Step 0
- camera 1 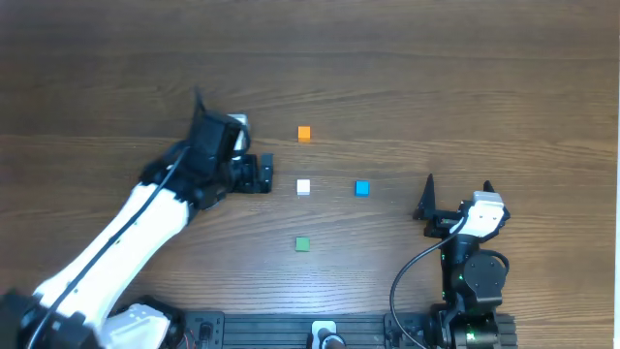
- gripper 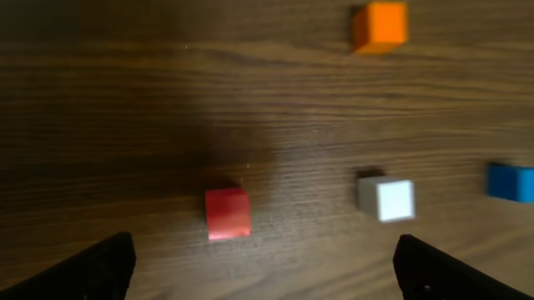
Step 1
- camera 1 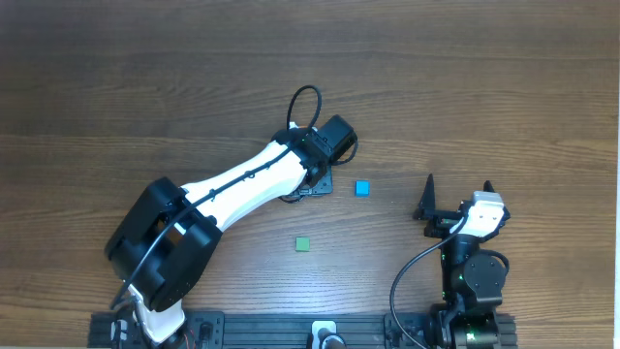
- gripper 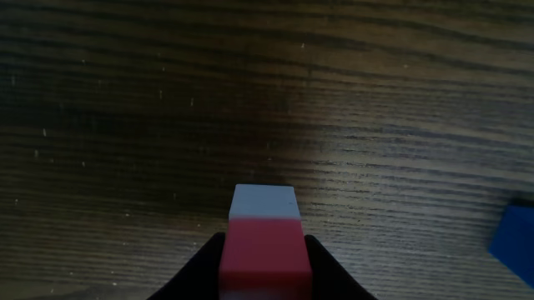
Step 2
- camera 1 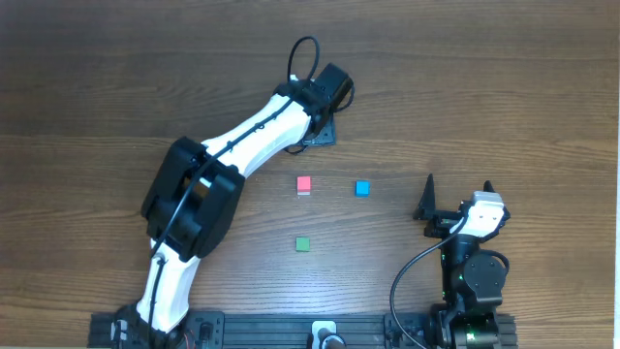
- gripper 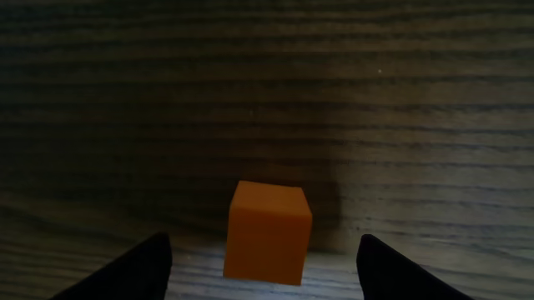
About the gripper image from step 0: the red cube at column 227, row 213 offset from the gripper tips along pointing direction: 2.3 inches.
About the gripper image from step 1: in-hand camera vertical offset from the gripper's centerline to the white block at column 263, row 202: Up by 0.4 inches.
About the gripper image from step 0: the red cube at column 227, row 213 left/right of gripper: Left.
